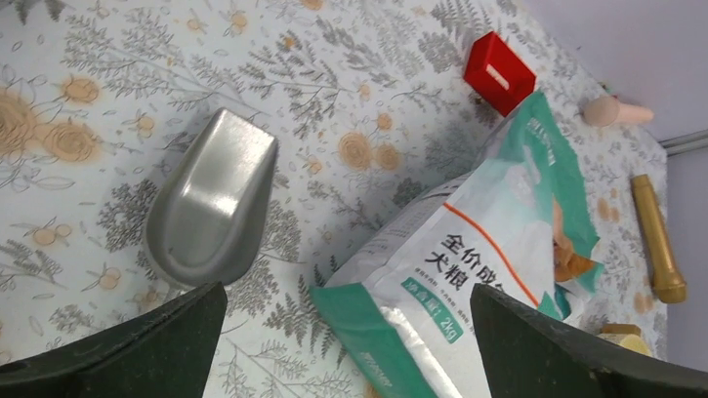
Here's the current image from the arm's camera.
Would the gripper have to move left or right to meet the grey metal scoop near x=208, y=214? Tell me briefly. With the gripper as reference, the grey metal scoop near x=208, y=214 sits to the left.
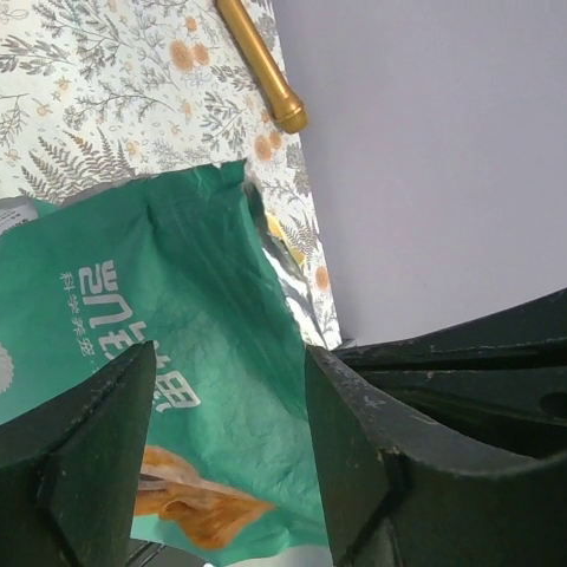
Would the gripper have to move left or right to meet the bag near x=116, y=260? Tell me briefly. With the gripper as reference, the bag near x=116, y=260 sits to the left.
